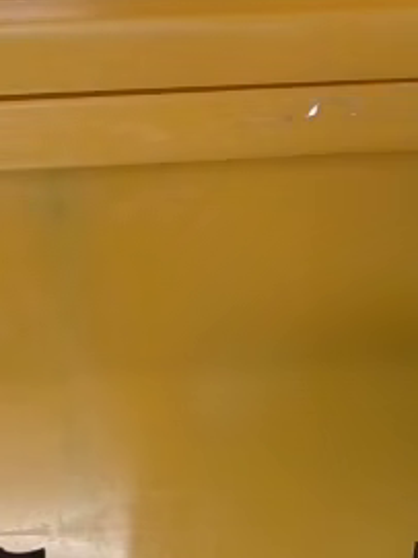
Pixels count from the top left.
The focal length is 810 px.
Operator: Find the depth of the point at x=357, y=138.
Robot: 17.3cm
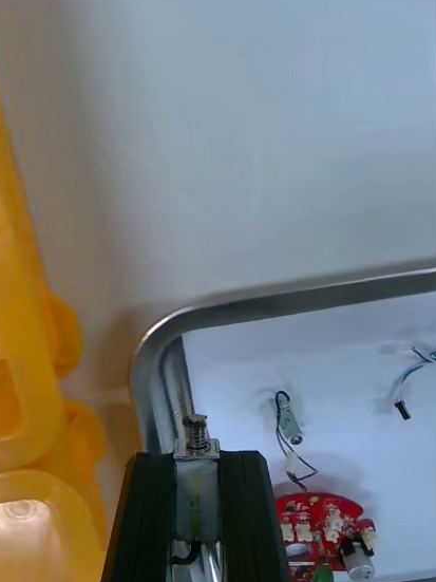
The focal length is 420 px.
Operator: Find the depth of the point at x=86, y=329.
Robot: 22.1cm
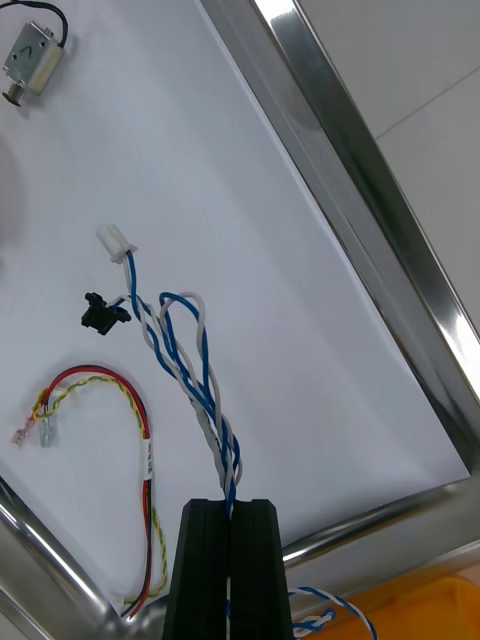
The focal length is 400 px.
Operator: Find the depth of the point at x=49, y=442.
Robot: 20.1cm
